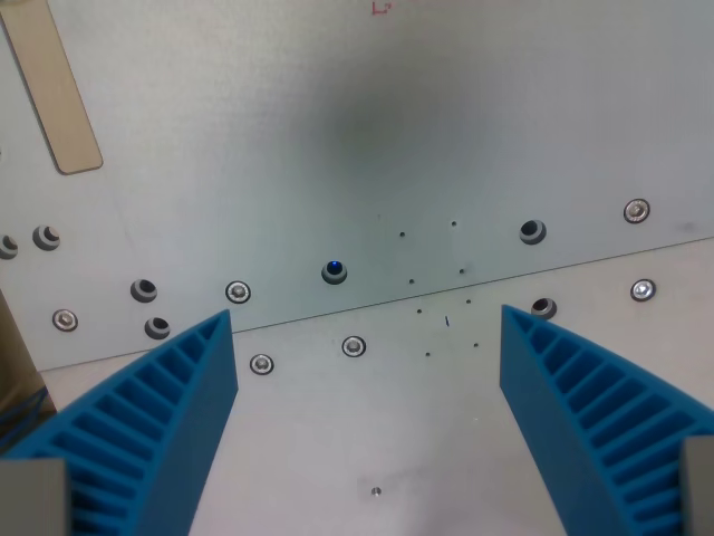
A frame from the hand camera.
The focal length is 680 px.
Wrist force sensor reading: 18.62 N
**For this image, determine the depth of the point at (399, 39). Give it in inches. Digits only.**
16.3

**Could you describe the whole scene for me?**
The camera looks down on a pale grey surface made of two panels that meet along a slanted seam, with screws and holes scattered near the join. Two blue ribbed gripper fingers reach in from the lower left and lower right. A flat tan strip with rounded corners lies at the upper left, and there is a small red mark at the top.

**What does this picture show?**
It shows a gripper with blue ribbed fingers above a pale grey surface dotted with screws and holes, with a flat tan strip off to one side.

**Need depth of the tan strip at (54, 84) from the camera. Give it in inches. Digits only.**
16.6

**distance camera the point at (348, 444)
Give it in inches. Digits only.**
20.7

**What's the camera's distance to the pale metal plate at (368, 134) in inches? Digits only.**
17.2

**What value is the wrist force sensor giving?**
The wrist force sensor reads 18.62 N.

